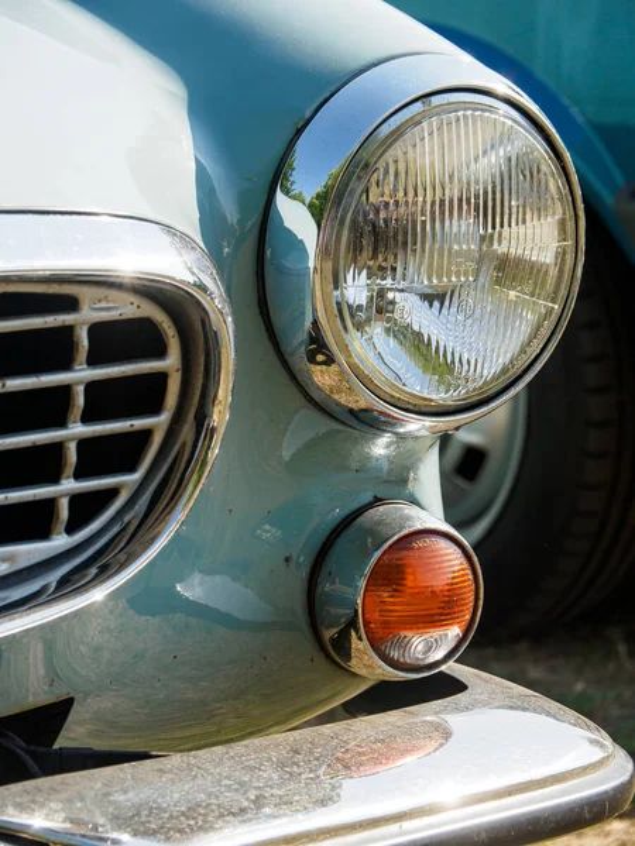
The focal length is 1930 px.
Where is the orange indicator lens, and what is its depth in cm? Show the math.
Position in the image: (418, 601)
Endpoints: (398, 669), (439, 533)
Size in pixels = sqrt((439 - 398)^2 + (669 - 533)^2) = 142 px
Physical size ≈ 7.9 cm
Distance = focal length * physical size / size in pixels = 1930 * 7.9 / 142 = 107.4 cm
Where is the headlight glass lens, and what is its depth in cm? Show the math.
Position in the image: (448, 254)
Endpoints: (408, 409), (484, 99)
Size in pixels = sqrt((484 - 408)^2 + (409 - 99)^2) = 319 px
Physical size ≈ 17.2 cm
Distance = focal length * physical size / size in pixels = 1930 * 17.2 / 319 = 104.1 cm
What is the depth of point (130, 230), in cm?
94.7
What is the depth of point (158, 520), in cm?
100.5
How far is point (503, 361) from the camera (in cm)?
107.3
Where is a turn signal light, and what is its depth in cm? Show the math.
Position in the image: (395, 592)
Endpoints: (374, 677), (418, 508)
Size in pixels = sqrt((418 - 374)^2 + (677 - 508)^2) = 175 px
Physical size ≈ 9.8 cm
Distance = focal length * physical size / size in pixels = 1930 * 9.8 / 175 = 108.1 cm
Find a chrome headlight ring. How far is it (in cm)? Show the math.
Position in the image: (313, 244)
Endpoints: (342, 419), (421, 55)
Size in pixels = sqrt((421 - 342)^2 + (419 - 55)^2) = 372 px
Physical size ≈ 19.9 cm
Distance = focal length * physical size / size in pixels = 1930 * 19.9 / 372 = 103.2 cm
